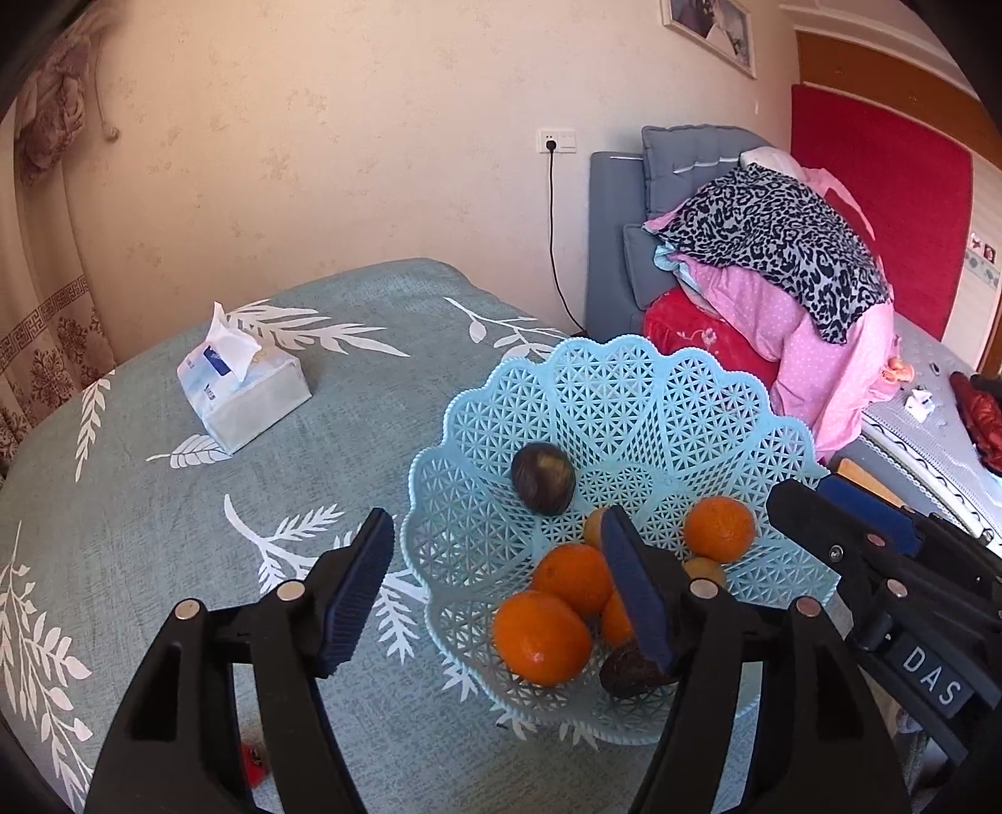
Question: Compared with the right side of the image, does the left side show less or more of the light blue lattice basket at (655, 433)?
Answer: less

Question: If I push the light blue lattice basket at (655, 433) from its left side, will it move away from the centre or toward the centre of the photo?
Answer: away from the centre

